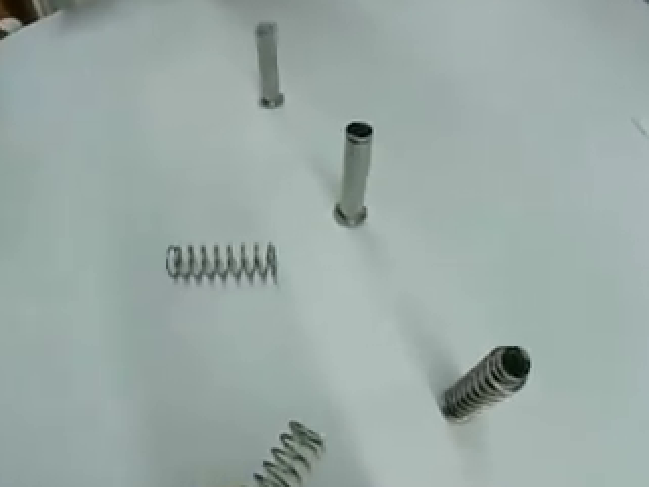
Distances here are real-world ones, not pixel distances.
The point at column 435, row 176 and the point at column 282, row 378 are 14.4 cm apart.
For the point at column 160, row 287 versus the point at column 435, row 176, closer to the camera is the point at column 160, row 287.
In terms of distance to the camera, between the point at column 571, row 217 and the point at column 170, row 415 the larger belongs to the point at column 571, row 217.
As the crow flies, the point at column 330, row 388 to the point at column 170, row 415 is 6.8 cm.
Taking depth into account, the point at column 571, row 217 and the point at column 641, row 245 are 6.0 cm apart.
